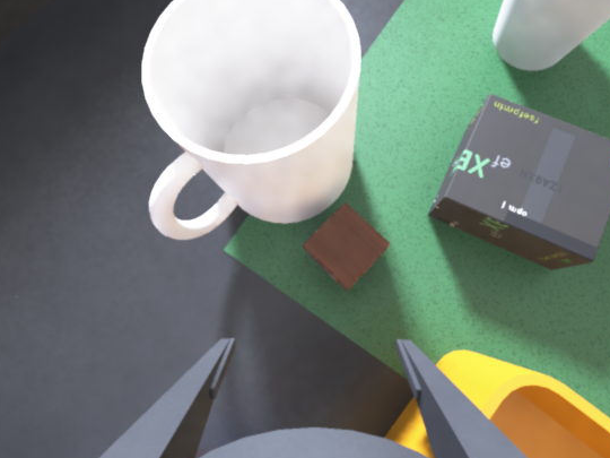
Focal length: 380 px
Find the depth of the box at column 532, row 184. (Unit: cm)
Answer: 20.0 cm
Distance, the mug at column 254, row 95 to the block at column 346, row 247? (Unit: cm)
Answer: 12.0 cm
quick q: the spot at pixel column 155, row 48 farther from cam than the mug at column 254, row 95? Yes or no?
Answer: No
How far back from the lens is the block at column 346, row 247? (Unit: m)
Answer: 0.209 m
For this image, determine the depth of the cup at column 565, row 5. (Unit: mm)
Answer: 194 mm
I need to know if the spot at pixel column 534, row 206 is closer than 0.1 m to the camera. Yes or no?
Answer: No
